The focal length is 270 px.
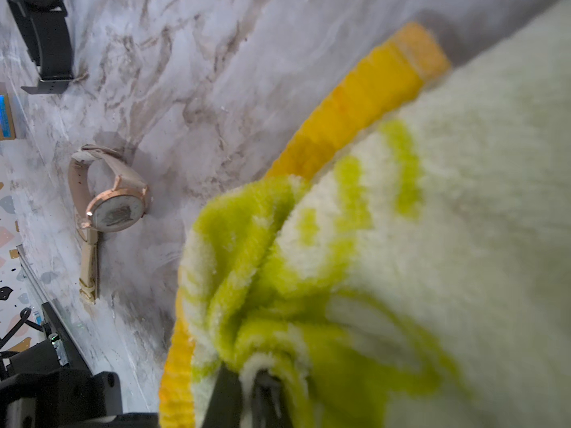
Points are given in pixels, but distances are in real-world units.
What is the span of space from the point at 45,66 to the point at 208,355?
0.686ft

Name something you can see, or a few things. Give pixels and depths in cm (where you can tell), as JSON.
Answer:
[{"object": "watch", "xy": [117, 213], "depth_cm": 14.1}, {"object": "cloth", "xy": [431, 234]}]

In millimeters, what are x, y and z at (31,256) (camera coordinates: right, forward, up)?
(-478, 444, -75)

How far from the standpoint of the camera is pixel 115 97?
0.15 m

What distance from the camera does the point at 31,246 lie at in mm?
422

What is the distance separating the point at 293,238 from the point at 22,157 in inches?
18.17

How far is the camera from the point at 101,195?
0.13 meters

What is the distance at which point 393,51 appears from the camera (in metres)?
0.07

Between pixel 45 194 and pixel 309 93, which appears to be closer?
pixel 309 93

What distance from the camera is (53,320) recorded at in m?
0.39

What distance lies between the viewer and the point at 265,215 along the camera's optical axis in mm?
78

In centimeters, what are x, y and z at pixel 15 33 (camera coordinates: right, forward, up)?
(-28.8, 24.0, 17.9)

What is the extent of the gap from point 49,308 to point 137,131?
0.46m

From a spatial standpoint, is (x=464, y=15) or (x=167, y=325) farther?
(x=167, y=325)

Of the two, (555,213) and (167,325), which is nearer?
(555,213)

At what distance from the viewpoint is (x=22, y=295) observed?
0.56m

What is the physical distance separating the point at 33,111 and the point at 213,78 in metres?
0.29

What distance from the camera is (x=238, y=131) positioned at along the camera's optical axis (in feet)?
0.34
